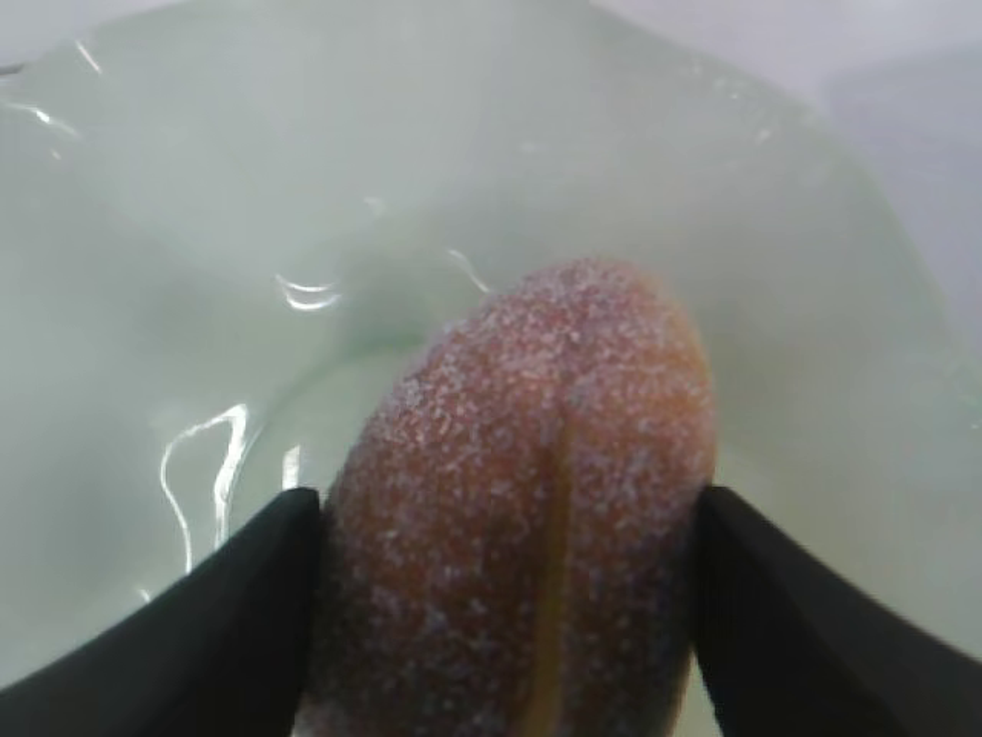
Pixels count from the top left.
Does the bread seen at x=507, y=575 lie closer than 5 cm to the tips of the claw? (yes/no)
Yes.

